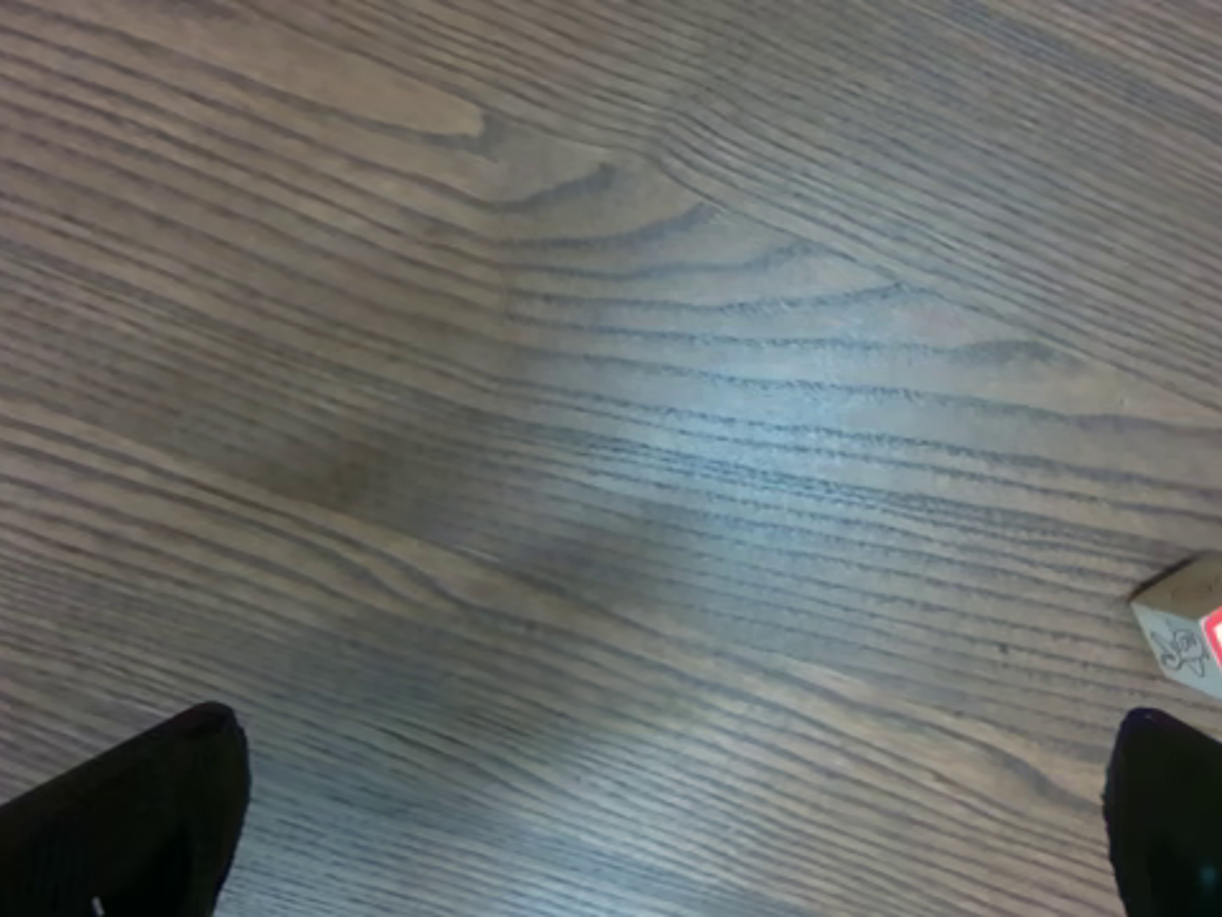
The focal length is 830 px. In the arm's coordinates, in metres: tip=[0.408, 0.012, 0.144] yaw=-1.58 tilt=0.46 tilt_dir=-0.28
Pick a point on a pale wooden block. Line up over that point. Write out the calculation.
Pale wooden block: pixel (1218, 612)
Going straight down, the gripper lands at: (593, 570)
Error right in the picture ≈ 0.178 m
Error up in the picture ≈ -0.010 m
Picture right, in the arm's axes = (cos(yaw), sin(yaw)) = (cos(-1.58), sin(-1.58)) = (-0.009, -1.000)
Picture up, in the arm's axes = (-sin(yaw), cos(yaw)) = (1.000, -0.009)
Move = error right × picture right + error up × picture up = 0.178 × (-0.009, -1.000) + (-0.010) × (1.000, -0.009) = (-0.012, -0.178) m
Goal = tip + move = (0.408, 0.012) + (-0.012, -0.178) = (0.396, -0.166) m
Distance to move = √((-0.012)² + (-0.178)²) = 0.178 m
Lined up already (within 0.02 m)? 0.178 ≥ 0.02, so no
